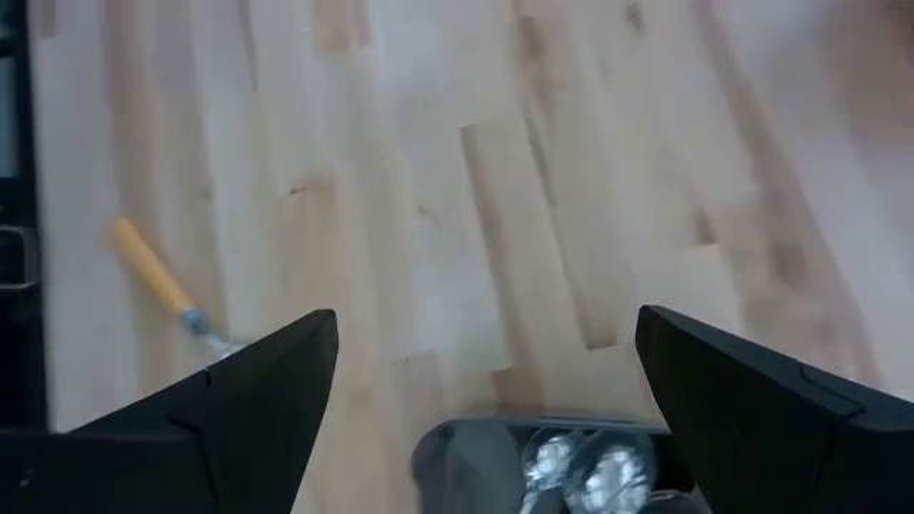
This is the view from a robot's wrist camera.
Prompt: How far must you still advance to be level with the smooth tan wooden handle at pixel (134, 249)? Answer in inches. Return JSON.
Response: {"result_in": 8.1}

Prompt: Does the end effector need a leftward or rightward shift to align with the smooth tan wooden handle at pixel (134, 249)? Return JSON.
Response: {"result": "left"}

